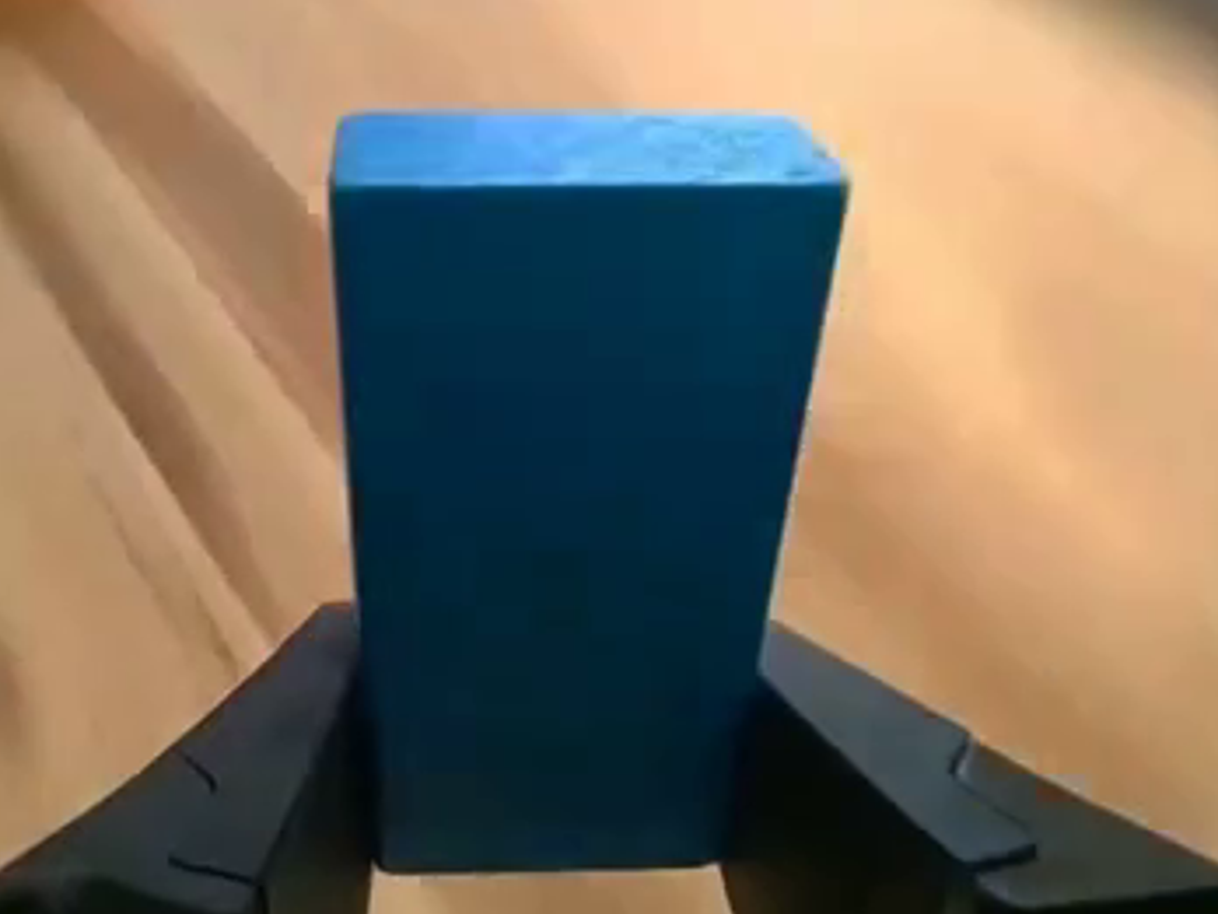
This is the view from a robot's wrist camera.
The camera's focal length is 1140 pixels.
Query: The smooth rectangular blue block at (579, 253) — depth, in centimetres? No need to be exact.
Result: Approximately 7 centimetres.
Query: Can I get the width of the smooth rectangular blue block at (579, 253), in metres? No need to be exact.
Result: Maybe 0.03 metres.
